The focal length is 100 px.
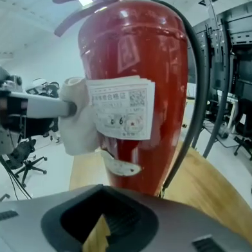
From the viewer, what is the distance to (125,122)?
86 millimetres

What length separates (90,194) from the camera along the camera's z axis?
0.074m

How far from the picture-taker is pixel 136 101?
3.04 inches

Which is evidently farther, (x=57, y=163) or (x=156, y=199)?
(x=57, y=163)

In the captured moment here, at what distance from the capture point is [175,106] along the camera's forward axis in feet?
0.292

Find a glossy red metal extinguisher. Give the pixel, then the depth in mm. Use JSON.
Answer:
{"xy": [137, 49], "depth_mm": 62}

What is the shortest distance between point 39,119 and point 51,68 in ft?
9.655

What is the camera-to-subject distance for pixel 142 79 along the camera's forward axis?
0.070 m

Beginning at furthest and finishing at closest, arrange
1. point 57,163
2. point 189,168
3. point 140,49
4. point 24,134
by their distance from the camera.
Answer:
point 57,163, point 189,168, point 24,134, point 140,49

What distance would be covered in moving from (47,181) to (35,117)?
4.969 feet

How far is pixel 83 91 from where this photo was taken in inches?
5.60

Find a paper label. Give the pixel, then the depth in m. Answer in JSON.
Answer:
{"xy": [121, 107], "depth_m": 0.081}

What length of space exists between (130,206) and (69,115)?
0.489 ft

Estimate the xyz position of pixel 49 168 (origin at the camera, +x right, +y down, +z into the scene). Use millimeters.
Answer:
(-1224, 695, 1163)

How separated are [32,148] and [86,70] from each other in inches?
64.63

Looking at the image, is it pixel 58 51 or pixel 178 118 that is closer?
pixel 178 118

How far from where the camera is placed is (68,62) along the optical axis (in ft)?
6.281

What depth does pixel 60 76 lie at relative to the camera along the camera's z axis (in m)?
2.031

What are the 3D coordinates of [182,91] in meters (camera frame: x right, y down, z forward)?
(0.054, -0.033, 0.088)
